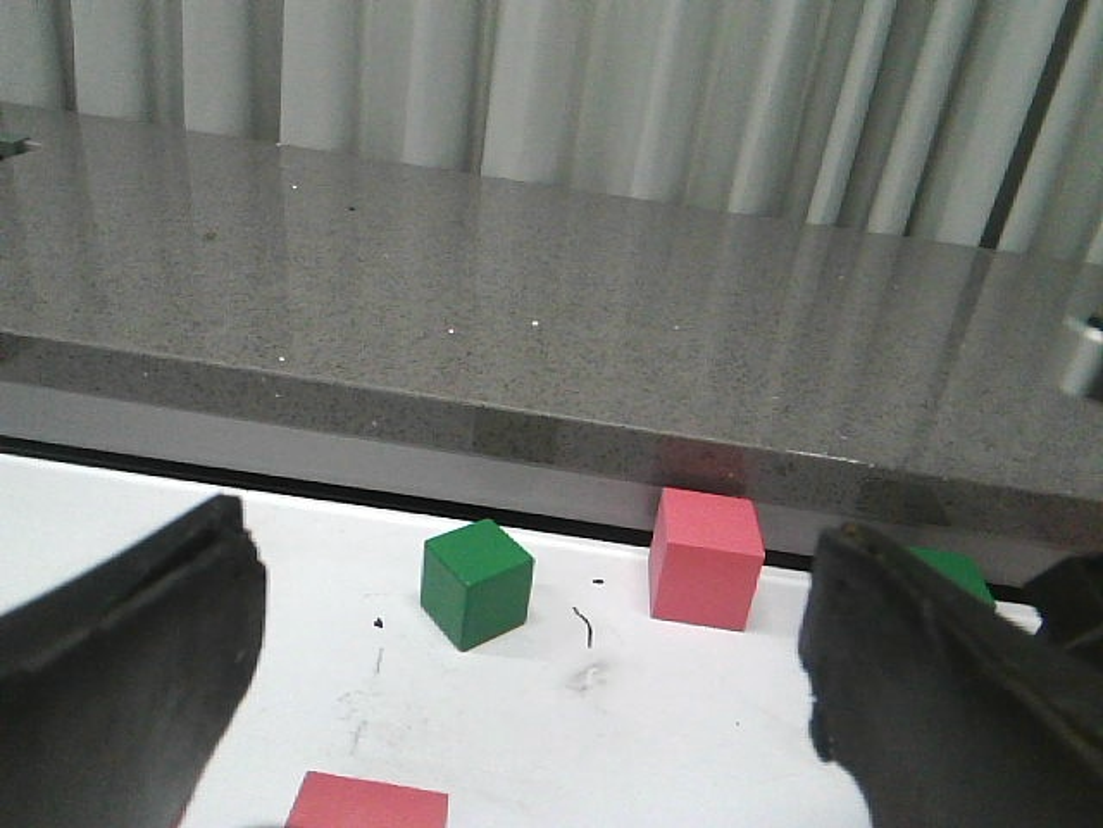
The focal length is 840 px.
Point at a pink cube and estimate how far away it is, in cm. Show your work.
Location: (707, 559)
Edges: (697, 622), (715, 496)
Size in pixels = √((715 − 697)² + (622 − 496)²) = 127 px
Physical size ≈ 8.0 cm
Depth = focal length × physical size / size in pixels = 840 × 8.0 / 127 = 52.9 cm
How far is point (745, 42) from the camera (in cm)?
106.5
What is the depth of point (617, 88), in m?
1.103
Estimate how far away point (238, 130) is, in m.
1.148
